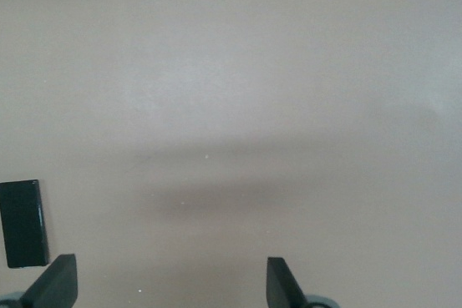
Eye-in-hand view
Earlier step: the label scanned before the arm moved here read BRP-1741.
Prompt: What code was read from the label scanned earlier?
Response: BRP-1741

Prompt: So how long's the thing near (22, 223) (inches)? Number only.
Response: 6.2

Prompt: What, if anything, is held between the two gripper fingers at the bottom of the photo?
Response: Nothing

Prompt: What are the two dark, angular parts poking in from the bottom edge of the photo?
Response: The gripper's fingers

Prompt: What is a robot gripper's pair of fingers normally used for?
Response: They are used to grasp and hold objects.

